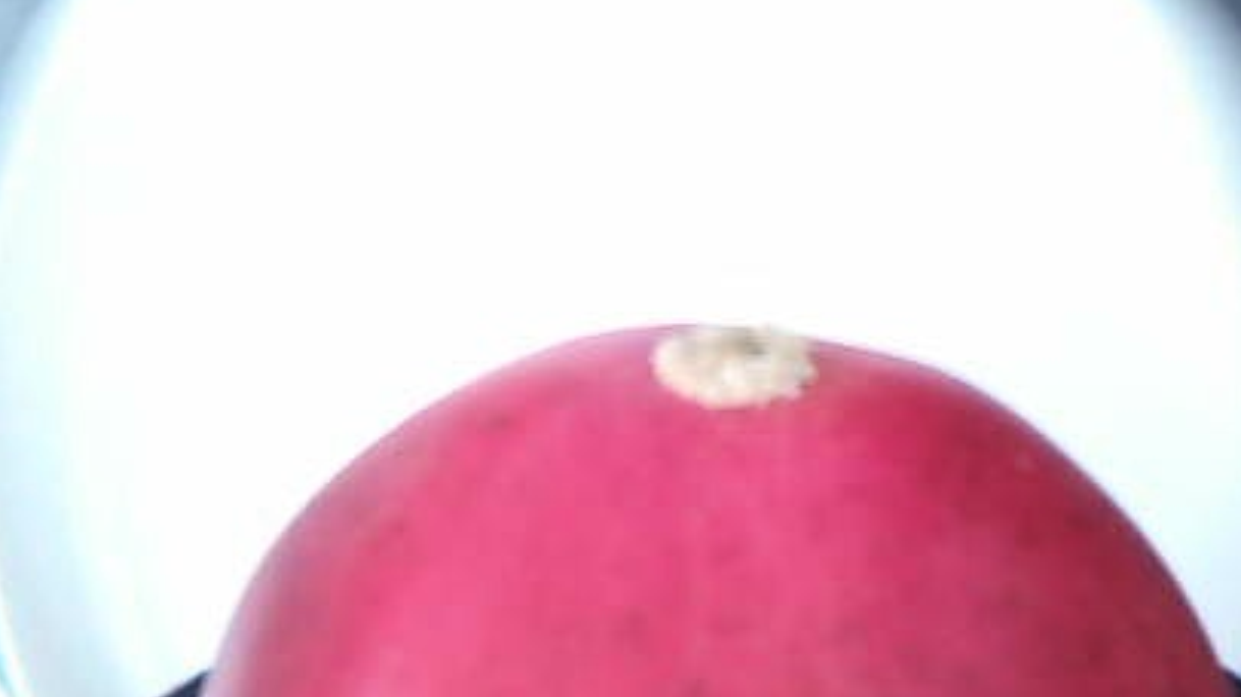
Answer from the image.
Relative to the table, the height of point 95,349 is 1.7 cm.
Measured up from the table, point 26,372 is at 2.1 cm.
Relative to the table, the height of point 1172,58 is 1.9 cm.
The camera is 19.6 cm above the table.
